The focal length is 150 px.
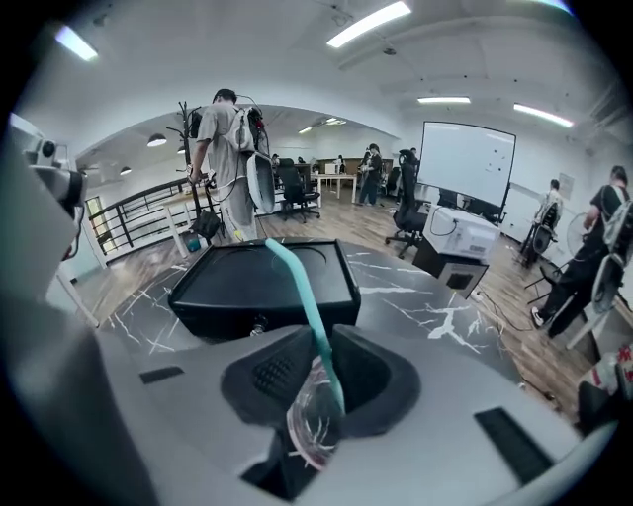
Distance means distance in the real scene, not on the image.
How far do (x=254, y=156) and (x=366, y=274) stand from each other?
105.8 cm

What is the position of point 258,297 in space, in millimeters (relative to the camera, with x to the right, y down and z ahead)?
(-75, 57, 167)

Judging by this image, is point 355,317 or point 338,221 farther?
point 338,221

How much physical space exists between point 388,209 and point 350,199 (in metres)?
1.32

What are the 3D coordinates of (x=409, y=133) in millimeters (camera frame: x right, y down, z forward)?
(2836, -3733, 3591)

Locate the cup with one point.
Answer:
[314,428]

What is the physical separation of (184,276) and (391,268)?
0.40 metres

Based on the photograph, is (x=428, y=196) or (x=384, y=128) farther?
(x=428, y=196)

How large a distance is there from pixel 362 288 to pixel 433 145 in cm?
239.1

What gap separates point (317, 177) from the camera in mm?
3217

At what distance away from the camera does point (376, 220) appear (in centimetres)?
280.3

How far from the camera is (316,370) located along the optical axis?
6.08 inches

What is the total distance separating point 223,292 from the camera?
0.17m

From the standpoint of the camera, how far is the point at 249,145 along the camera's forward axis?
0.83m

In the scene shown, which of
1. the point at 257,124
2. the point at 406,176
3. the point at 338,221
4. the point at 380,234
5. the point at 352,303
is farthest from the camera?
the point at 338,221

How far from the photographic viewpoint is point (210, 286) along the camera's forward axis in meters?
0.17

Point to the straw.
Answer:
(305, 296)

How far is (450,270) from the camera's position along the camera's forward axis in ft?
2.62

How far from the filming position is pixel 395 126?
137.04 inches
